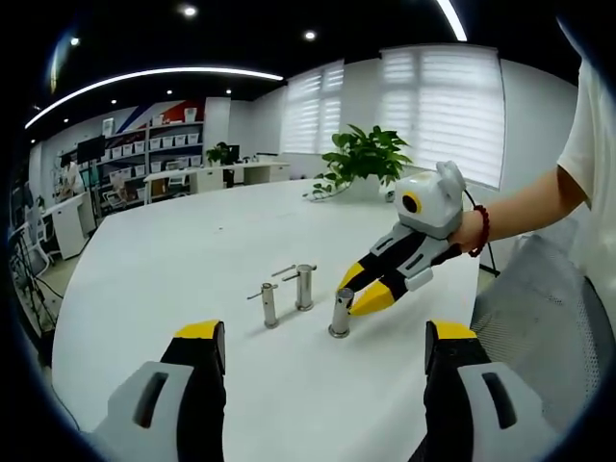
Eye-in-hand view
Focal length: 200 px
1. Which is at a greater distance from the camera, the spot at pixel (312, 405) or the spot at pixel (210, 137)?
The spot at pixel (210, 137).
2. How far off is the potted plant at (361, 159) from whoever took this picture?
Approximately 83.3 cm.
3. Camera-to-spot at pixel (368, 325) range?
Approximately 24.8 cm.
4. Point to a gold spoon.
No gold spoon in view, so I can't say.
